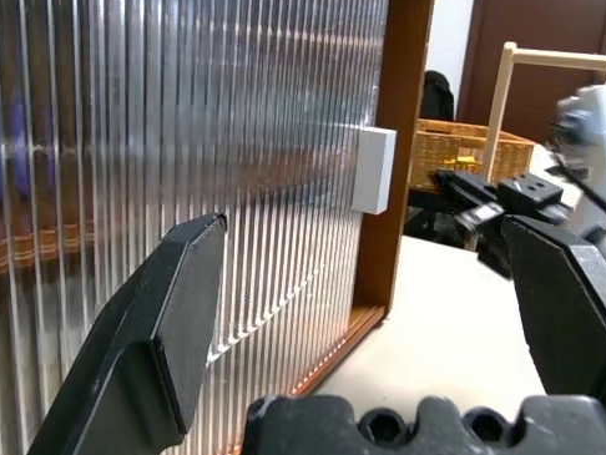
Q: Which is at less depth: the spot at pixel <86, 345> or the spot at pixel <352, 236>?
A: spot at pixel <86, 345>
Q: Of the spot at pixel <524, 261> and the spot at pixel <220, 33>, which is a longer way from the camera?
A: spot at pixel <220, 33>
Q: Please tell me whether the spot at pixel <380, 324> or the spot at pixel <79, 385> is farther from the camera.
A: spot at pixel <380, 324>
